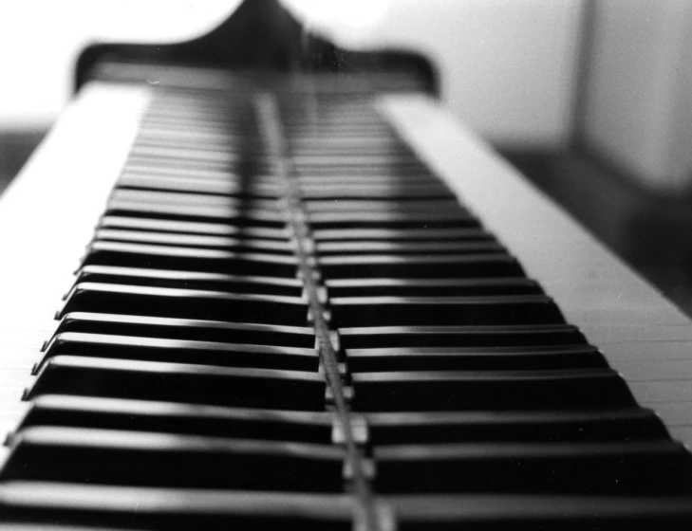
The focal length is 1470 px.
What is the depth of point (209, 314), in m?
0.55
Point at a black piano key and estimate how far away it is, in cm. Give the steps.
Pixel: (178, 417)
Edges: (28, 411), (332, 429)
Apparent size = sqrt((332 - 28)^2 + (429 - 411)^2) = 305 px
Physical size: about 9.3 cm
Depth = focal length * physical size / apparent size = 1470 * 9.3 / 305 = 44.8 cm
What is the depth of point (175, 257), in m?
0.62
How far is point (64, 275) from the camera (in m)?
0.58
